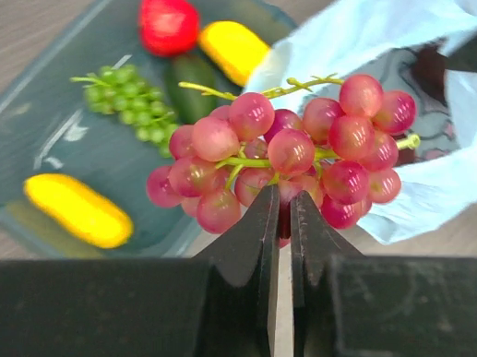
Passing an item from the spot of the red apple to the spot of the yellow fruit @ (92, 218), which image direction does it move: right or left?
Left.
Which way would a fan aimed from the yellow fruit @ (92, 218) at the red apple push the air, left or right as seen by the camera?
Right.
